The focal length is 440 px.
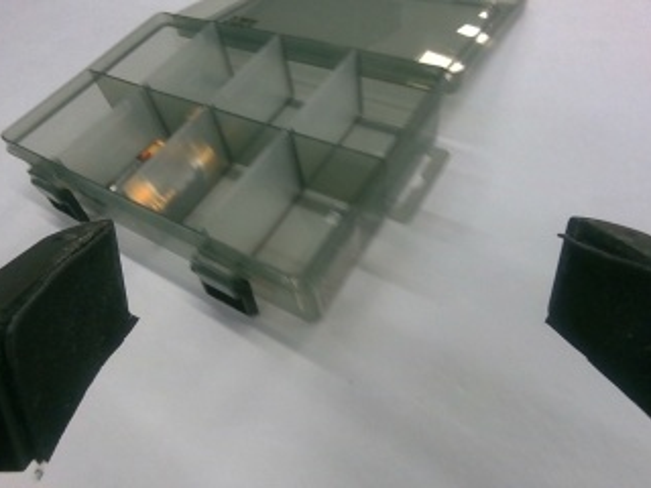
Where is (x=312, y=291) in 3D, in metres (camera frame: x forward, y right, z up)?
(0.159, -0.005, -0.017)

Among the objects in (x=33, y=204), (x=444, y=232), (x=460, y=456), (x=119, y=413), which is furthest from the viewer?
(x=33, y=204)

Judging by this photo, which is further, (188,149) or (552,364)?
(188,149)

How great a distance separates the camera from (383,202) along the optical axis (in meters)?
0.20

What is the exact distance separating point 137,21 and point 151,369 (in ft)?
1.04

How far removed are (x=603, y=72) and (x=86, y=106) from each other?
0.30 meters

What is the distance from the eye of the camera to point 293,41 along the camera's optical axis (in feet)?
0.79

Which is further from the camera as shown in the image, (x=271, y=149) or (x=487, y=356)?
(x=271, y=149)

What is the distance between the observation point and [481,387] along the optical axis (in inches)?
6.53

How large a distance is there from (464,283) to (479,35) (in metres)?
0.17

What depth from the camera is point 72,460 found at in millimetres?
168

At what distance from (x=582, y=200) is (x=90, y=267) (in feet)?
0.68

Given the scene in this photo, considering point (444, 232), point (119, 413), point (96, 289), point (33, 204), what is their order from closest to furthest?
point (96, 289) < point (119, 413) < point (444, 232) < point (33, 204)

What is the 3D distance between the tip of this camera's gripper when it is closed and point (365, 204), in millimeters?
63

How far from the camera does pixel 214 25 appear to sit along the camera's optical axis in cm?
26.2

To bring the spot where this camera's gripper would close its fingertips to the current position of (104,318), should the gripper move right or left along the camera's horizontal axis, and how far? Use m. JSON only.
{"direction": "left", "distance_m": 0.044}

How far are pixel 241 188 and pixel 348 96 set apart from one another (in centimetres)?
8.8

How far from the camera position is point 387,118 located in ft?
0.82

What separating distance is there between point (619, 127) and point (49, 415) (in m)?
0.27

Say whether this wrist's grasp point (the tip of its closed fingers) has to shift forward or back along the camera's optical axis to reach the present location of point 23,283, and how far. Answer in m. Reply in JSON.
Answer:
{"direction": "back", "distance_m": 0.051}

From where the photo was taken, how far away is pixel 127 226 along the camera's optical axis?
0.23 meters

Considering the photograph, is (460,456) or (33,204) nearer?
(460,456)

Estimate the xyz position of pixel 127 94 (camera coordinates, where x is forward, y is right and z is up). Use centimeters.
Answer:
(25.1, -11.5, 8.7)

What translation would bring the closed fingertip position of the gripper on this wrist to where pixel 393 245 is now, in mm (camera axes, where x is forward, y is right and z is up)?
(95, 28, 6)

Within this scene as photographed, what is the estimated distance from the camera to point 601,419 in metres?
0.15

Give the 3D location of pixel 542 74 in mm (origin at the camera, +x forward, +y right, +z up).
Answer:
(261, 125, 99)

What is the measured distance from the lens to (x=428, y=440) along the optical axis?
0.16m
